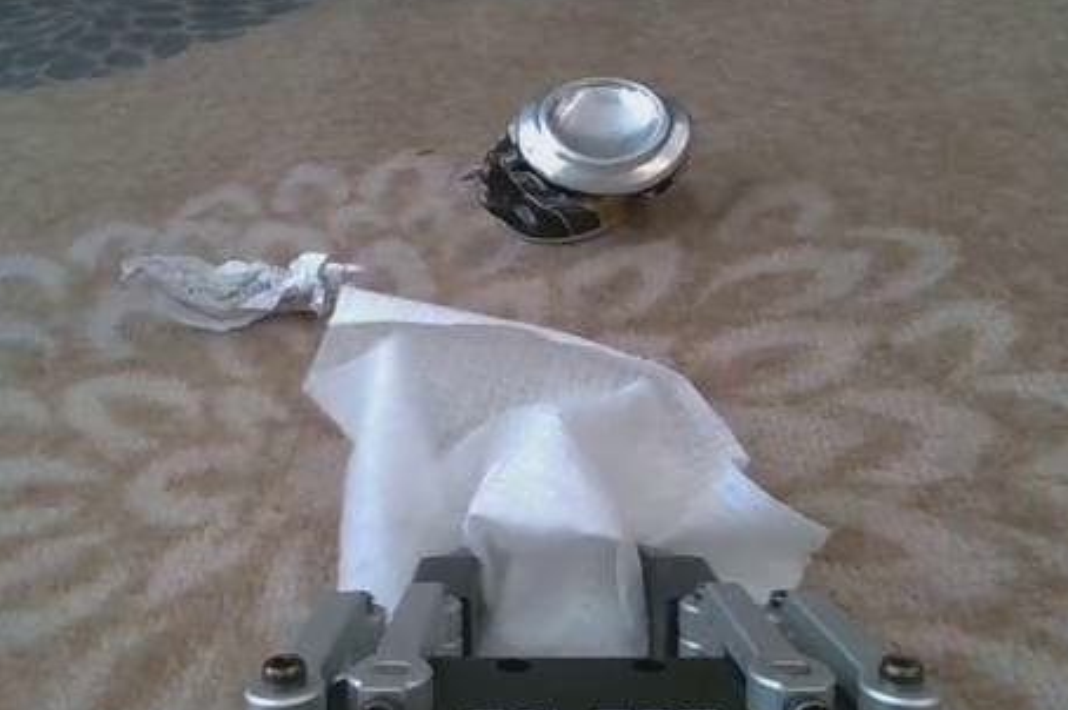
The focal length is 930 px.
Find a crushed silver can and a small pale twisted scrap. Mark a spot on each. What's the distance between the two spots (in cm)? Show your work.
Crushed silver can: at (584, 158), depth ≈ 33.7 cm
Small pale twisted scrap: at (234, 280), depth ≈ 32.7 cm
Gap across the image ≈ 13.3 cm
Depth gap = 33.7 - 32.7 = 1.0 cm
Straight-line distance = √(gap across the image² + depth gap²) = √(13.3² + 1.0²) = 13.3 cm
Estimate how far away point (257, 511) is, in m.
0.252
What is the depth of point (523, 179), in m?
0.339
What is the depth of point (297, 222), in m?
0.392
